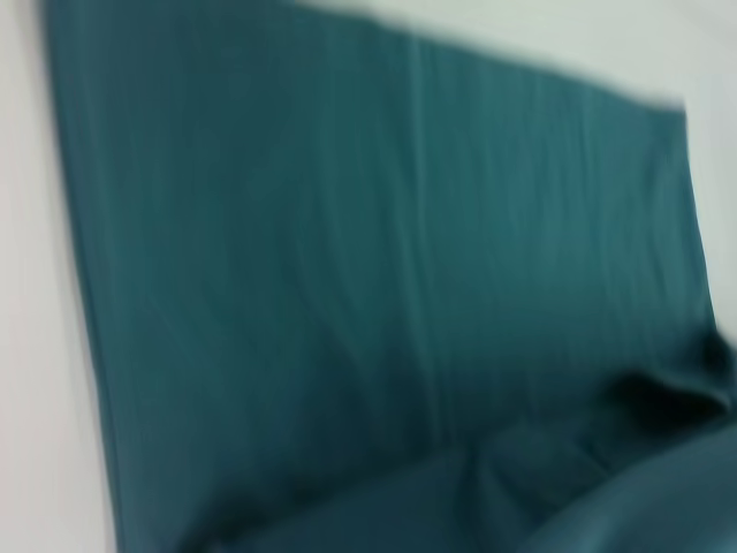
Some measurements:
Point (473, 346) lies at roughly 375 millimeters from the camera.
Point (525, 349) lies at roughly 407 millimeters from the camera.
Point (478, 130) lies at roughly 408 millimeters from the camera.
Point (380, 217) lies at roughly 342 millimeters from the camera.
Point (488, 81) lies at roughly 422 millimeters from the camera.
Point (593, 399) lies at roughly 446 millimeters from the camera.
